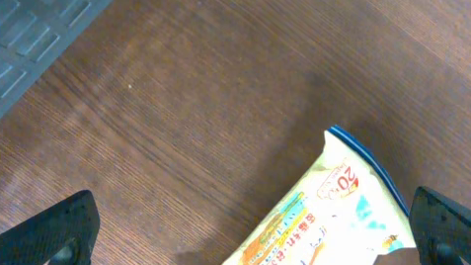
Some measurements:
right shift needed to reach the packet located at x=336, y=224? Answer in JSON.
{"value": true}
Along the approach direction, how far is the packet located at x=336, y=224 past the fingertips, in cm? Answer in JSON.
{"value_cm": 12.2}
